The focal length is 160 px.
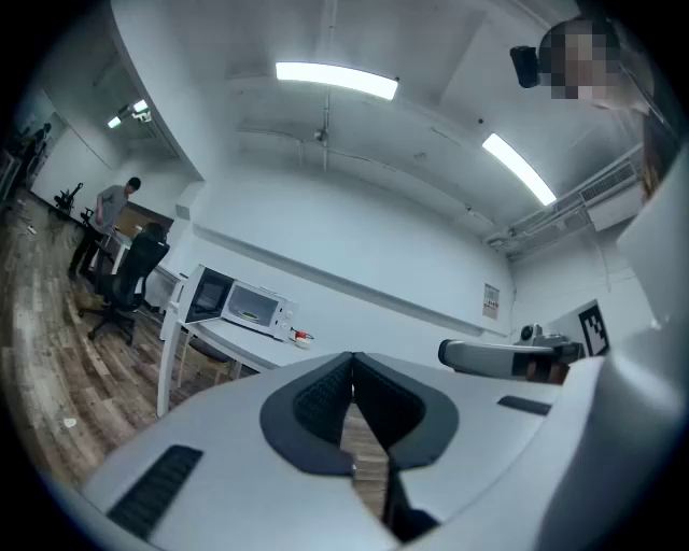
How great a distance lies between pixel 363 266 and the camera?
6.713 feet

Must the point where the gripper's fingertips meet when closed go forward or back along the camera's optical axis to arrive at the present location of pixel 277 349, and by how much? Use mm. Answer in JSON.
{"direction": "forward", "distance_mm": 626}

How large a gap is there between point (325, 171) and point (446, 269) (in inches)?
94.99

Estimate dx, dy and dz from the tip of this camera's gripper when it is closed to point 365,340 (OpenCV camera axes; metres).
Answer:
(0.232, 0.765, 1.833)

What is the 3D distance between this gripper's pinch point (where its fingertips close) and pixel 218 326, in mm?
857

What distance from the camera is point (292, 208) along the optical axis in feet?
6.922

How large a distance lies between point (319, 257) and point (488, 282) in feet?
9.274

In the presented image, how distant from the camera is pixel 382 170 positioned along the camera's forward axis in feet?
6.932

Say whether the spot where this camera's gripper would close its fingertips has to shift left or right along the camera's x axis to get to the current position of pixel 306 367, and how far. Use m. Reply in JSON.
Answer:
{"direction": "left", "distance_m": 0.031}

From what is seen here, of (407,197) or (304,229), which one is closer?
(304,229)

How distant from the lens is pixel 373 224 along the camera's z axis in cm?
219.7

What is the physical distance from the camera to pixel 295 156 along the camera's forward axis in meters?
2.283

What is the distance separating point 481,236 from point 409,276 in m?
1.820

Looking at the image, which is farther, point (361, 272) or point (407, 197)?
point (407, 197)

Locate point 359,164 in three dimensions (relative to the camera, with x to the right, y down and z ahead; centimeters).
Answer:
(18.8, -165.8, 212.8)

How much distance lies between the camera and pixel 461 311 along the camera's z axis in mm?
2092

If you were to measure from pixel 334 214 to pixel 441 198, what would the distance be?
169.1cm

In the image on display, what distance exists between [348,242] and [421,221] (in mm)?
1244

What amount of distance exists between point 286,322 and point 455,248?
2.648 m

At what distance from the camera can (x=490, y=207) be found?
6.648ft

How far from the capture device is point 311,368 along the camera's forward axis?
8.4 cm

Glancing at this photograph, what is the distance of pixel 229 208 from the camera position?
2.008m

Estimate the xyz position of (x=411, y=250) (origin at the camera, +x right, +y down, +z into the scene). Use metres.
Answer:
(0.925, -0.359, 2.188)

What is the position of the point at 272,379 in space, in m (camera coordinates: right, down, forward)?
(-0.036, 0.051, 0.068)
